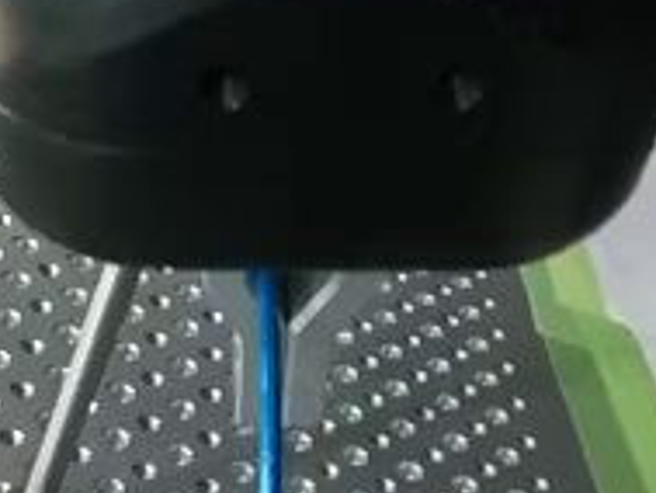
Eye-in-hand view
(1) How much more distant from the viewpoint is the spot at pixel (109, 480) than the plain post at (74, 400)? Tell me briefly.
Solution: Just about 5 cm.
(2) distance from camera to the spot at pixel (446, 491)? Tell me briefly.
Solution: Looks like 35 cm.
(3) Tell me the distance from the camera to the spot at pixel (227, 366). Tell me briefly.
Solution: Roughly 35 cm.
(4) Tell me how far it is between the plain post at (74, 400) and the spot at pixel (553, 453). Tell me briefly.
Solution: About 21 cm apart.
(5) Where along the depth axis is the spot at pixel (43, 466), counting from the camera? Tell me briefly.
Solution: Approximately 25 cm.
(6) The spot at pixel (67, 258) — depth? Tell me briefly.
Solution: Roughly 36 cm from the viewpoint.
